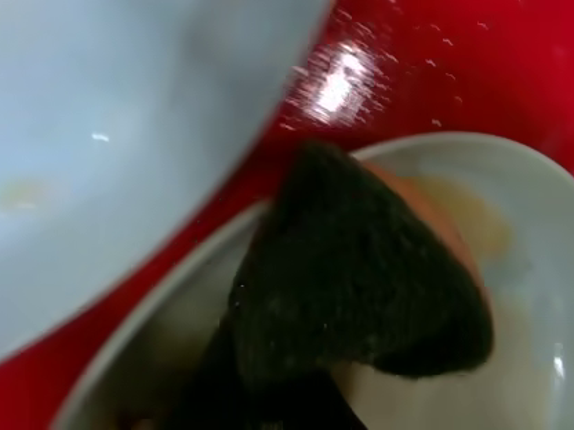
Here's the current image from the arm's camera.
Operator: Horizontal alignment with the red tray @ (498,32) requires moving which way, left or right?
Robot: Right.
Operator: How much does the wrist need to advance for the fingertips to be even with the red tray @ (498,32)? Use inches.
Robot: 2.2 inches.
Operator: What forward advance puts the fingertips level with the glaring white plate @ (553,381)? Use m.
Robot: 0.016 metres.
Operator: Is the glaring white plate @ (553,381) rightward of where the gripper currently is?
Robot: Yep.
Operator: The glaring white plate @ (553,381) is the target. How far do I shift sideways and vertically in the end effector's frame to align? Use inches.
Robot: 3.2 inches to the right; 1.2 inches down.
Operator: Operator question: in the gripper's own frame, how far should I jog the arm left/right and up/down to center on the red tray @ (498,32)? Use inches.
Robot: 2.5 inches to the right; 2.2 inches up.
